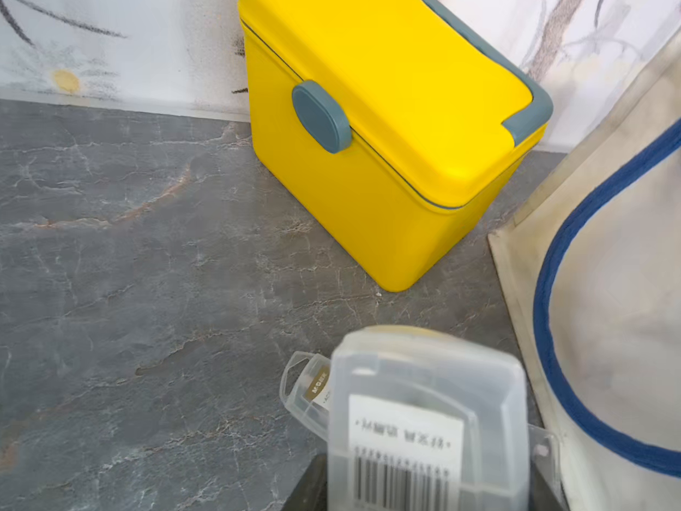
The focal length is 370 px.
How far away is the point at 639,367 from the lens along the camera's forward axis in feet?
0.606

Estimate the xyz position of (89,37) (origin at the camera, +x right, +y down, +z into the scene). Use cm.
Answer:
(-20.6, -17.3, 37.3)

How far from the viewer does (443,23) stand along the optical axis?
0.277 metres

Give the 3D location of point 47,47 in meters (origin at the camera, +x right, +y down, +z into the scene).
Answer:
(-0.237, -0.163, 0.376)

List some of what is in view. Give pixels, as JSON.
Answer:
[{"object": "clear case", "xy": [428, 439]}]

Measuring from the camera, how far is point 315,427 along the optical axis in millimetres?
254

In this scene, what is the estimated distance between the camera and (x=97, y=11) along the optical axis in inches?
14.06

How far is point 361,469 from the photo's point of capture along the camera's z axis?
68mm

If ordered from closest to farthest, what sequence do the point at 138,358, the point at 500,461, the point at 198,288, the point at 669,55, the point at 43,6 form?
the point at 500,461 < the point at 669,55 < the point at 138,358 < the point at 198,288 < the point at 43,6

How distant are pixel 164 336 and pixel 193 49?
25.2cm

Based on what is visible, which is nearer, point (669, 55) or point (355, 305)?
point (669, 55)

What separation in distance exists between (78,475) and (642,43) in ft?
2.216

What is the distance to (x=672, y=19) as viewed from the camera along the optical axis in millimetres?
387

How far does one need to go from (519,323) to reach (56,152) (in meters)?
0.407

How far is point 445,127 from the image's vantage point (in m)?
0.216

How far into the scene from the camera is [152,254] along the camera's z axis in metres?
0.314

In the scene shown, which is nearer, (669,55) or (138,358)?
(669,55)
